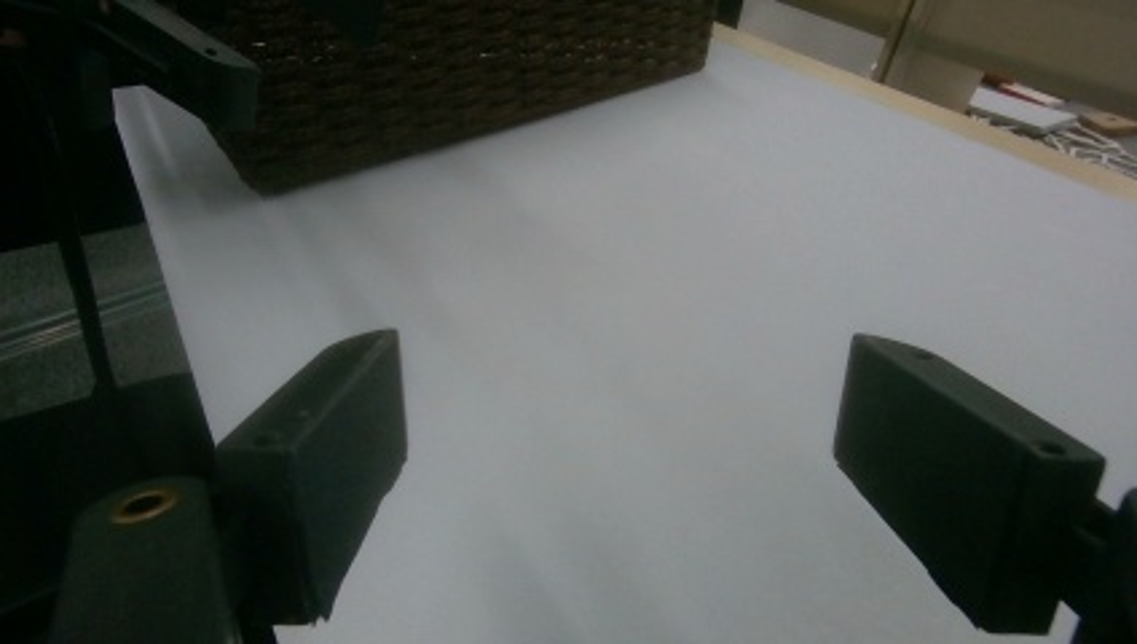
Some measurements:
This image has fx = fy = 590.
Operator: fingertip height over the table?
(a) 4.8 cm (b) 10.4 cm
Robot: b
